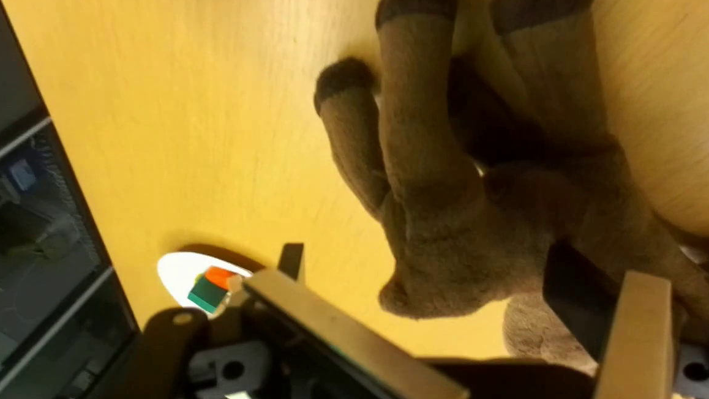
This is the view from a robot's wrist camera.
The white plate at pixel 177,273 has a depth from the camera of 501 millimeters.
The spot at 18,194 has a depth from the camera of 2546 millimeters.
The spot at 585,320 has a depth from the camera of 140 millimeters.
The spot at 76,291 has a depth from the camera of 2995 millimeters.
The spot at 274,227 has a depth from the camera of 367 millimeters.
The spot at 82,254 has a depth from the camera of 3028 millimeters.
